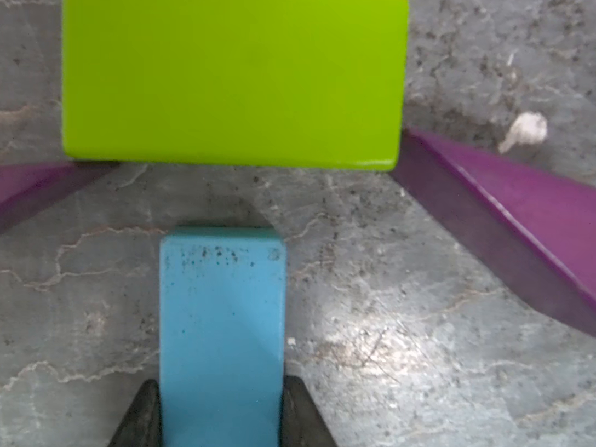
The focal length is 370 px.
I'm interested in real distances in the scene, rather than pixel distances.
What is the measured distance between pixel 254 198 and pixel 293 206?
1.0 cm

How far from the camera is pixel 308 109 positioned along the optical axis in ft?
0.213

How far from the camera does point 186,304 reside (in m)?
0.079

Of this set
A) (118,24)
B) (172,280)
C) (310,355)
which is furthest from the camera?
(310,355)

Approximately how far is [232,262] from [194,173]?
2.5 centimetres

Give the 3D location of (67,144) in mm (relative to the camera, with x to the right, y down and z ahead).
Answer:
(-40, -13, 57)

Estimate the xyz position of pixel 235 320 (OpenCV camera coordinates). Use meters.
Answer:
(-0.014, 0.020, 0.081)

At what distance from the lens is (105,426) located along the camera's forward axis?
0.095 meters

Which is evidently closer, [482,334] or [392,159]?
[392,159]

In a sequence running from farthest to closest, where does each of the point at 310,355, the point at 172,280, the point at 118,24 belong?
the point at 310,355, the point at 172,280, the point at 118,24

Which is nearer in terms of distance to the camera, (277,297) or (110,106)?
(110,106)

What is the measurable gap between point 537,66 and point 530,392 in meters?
0.081

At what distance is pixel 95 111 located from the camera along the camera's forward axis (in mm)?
57

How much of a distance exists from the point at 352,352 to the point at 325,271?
0.86 inches

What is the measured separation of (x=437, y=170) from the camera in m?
0.078

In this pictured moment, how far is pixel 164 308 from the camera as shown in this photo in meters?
0.078

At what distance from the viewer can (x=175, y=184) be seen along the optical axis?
9.0 cm

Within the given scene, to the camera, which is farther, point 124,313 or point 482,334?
point 482,334

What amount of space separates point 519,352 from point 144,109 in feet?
0.369

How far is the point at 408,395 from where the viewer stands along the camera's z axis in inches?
4.35

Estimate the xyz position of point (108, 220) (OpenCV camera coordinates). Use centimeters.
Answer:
(-4.9, -0.1, 8.7)

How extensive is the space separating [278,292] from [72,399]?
2.53 inches

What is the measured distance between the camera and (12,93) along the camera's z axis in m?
0.078
